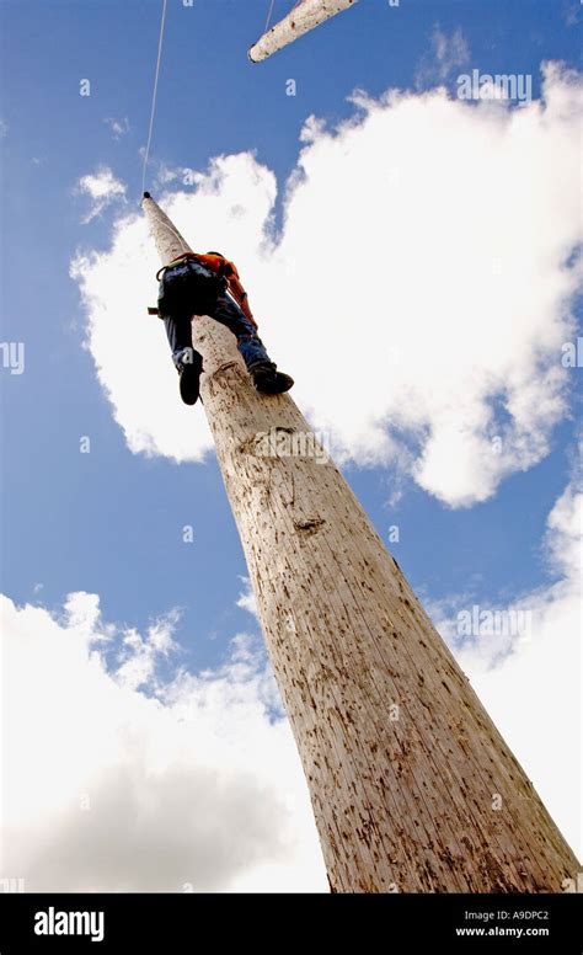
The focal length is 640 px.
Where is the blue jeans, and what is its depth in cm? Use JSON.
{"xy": [225, 318], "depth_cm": 363.6}
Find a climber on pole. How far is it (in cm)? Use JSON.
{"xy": [223, 307], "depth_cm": 368.1}
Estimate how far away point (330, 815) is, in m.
1.740
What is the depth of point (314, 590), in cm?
206.7
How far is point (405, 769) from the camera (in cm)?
170.4
